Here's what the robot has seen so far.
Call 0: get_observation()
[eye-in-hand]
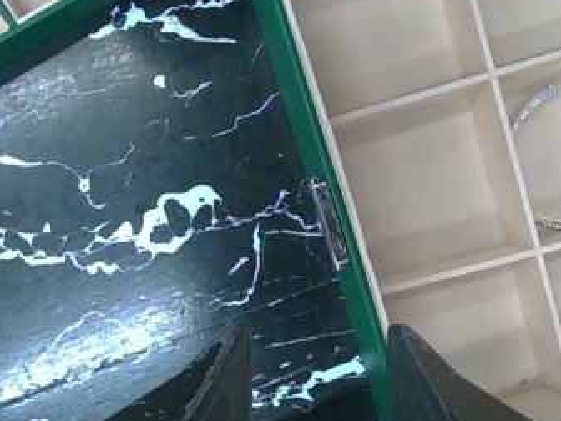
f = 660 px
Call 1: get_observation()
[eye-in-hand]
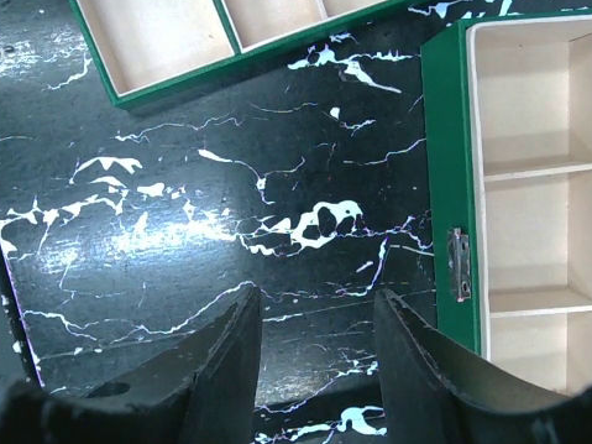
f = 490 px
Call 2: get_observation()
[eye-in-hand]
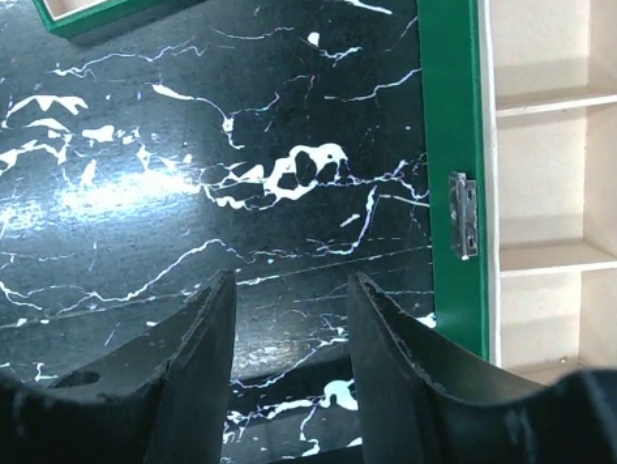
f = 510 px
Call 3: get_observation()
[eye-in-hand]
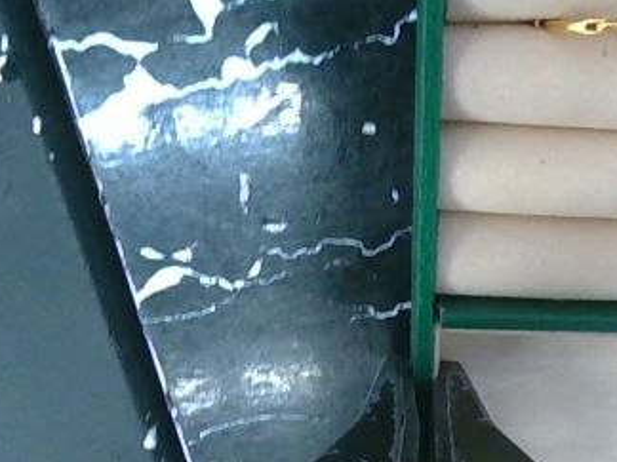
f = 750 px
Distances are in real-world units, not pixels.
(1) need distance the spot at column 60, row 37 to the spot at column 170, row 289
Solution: 0.051 meters
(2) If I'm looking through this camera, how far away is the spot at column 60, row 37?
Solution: 0.140 meters
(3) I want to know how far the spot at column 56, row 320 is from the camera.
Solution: 0.160 meters
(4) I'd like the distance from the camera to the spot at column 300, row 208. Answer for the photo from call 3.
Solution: 0.146 meters
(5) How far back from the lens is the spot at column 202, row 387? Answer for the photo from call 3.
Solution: 0.163 meters
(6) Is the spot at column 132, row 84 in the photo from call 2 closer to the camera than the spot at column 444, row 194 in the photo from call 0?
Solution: Yes
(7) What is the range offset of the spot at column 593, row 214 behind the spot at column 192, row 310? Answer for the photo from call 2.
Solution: 0.157 meters
